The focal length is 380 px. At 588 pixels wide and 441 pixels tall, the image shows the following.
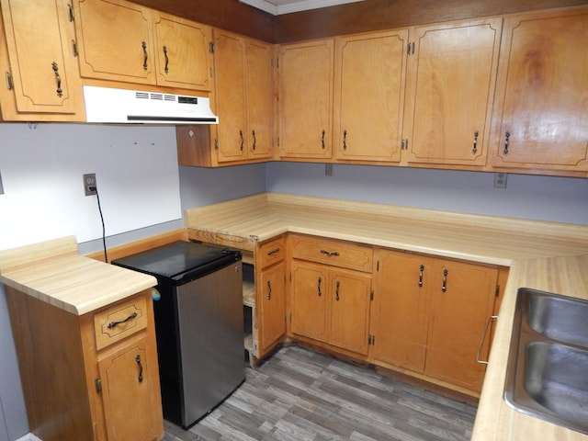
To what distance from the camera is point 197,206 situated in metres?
2.76

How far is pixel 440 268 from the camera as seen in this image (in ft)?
7.28

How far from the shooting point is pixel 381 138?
2.54 m

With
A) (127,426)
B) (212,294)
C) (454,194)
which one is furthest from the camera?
(454,194)

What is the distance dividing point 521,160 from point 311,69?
1.47m

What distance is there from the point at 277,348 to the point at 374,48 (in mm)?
2205

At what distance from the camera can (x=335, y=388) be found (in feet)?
8.05

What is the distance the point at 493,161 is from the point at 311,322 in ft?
5.18

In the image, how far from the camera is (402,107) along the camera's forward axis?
2.44 meters

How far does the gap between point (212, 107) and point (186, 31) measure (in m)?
0.43

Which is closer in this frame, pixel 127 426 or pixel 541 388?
pixel 541 388

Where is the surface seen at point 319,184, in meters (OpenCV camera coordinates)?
(0.21, -0.30, 3.20)

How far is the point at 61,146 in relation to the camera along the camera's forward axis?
76.9 inches

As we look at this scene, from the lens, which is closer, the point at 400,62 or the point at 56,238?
the point at 56,238

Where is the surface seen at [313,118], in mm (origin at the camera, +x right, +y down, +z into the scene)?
(143, -736, 2773)

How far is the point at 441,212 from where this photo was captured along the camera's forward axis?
269cm

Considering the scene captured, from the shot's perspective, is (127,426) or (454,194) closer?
(127,426)

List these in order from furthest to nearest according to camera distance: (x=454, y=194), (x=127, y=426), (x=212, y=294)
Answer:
(x=454, y=194), (x=212, y=294), (x=127, y=426)

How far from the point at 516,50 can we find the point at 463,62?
27cm

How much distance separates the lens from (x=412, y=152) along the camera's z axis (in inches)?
96.9

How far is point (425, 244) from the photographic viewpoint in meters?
2.25

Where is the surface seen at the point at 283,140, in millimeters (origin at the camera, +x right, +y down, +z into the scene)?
(-81, -614, 2922)

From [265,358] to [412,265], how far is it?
125cm
